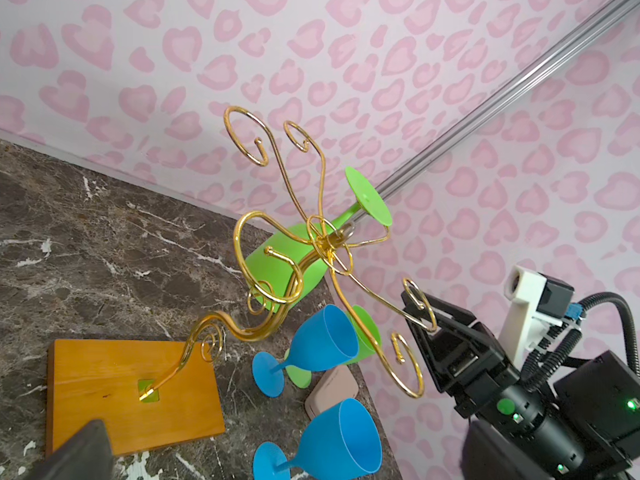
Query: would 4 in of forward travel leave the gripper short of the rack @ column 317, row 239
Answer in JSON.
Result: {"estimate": true}
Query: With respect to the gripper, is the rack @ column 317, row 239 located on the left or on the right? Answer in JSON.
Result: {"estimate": "right"}
